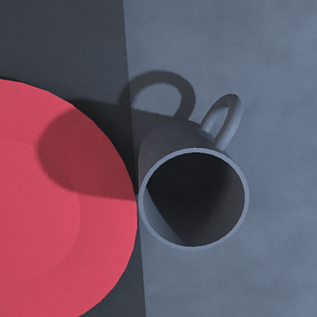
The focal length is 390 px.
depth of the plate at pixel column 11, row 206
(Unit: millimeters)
approx. 361 mm
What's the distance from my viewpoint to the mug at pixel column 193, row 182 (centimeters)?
approx. 36.4 cm
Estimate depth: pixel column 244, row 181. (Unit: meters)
approx. 0.263 m
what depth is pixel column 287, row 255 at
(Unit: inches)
approx. 15.5 in
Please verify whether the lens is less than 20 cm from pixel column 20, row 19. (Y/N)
N
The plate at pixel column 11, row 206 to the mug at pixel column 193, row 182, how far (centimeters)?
approx. 17.1 cm
